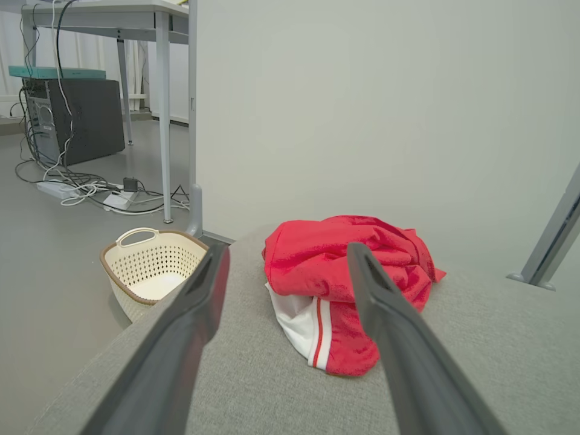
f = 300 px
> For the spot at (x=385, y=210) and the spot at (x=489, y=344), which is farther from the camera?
spot at (x=385, y=210)
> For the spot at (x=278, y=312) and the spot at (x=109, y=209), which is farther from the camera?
spot at (x=109, y=209)
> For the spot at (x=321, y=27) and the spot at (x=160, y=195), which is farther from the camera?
spot at (x=160, y=195)
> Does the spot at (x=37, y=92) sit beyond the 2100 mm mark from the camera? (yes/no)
no
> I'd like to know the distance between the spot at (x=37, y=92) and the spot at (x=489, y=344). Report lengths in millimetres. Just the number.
1877
